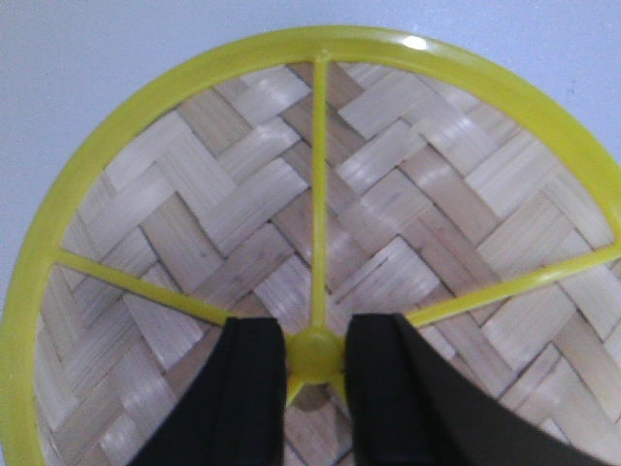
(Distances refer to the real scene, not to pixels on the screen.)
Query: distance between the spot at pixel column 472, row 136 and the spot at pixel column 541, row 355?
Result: 0.068 m.
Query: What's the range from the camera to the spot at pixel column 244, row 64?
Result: 0.160 m.
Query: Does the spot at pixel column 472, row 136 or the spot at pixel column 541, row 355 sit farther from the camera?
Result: The spot at pixel column 472, row 136.
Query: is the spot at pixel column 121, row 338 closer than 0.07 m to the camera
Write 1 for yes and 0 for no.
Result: 0
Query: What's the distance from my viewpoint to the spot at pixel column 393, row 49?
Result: 0.158 m.
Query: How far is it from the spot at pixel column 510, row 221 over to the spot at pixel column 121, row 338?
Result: 0.119 m.
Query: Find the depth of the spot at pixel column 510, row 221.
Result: 0.144 m.
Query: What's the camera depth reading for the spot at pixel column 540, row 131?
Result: 0.154 m.
